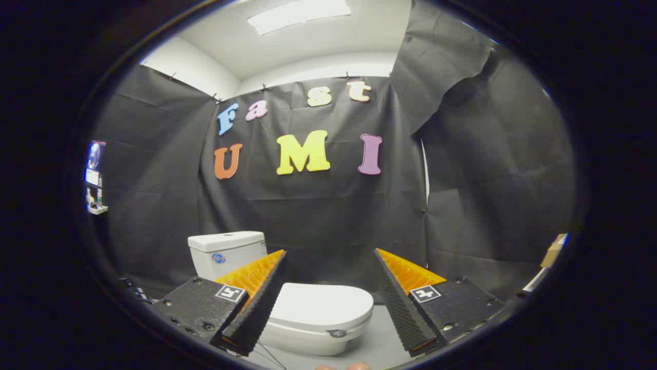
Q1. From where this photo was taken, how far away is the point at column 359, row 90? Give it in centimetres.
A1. 111.1

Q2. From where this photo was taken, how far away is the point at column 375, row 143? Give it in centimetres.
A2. 104.8

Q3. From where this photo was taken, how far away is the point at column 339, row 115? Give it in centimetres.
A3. 110.2

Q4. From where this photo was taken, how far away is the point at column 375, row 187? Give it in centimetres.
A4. 104.8

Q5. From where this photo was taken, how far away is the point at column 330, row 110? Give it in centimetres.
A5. 112.8

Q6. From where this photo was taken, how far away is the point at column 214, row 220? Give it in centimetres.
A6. 115.9

